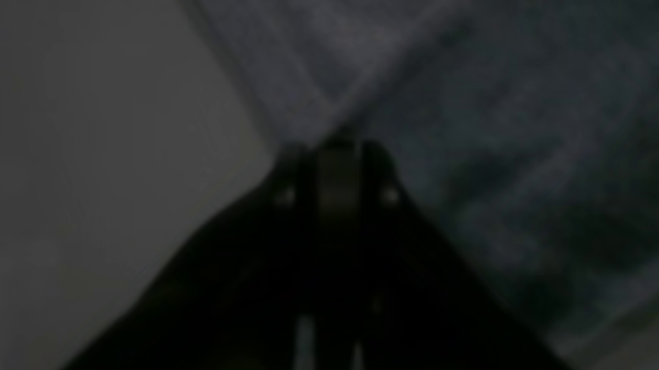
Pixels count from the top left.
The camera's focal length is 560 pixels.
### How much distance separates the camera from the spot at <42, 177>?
Close to 26.0 cm.

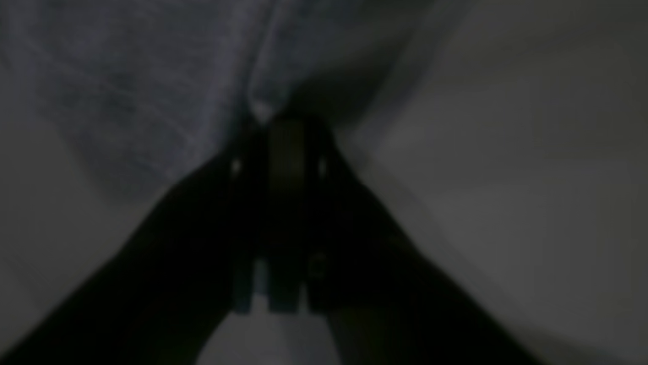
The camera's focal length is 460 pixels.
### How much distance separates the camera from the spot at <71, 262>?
Close to 15.9 cm.

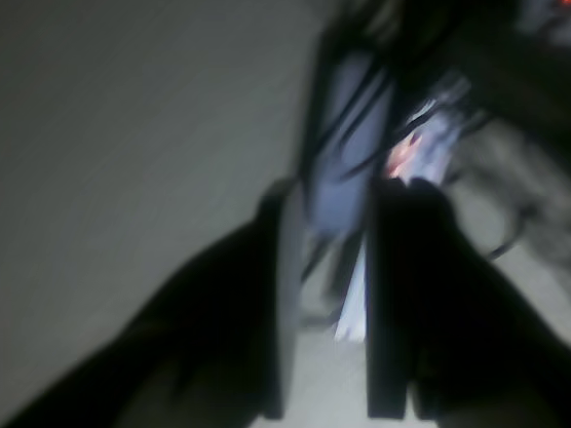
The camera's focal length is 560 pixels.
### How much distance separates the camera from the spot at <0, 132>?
Close to 64.5 cm.

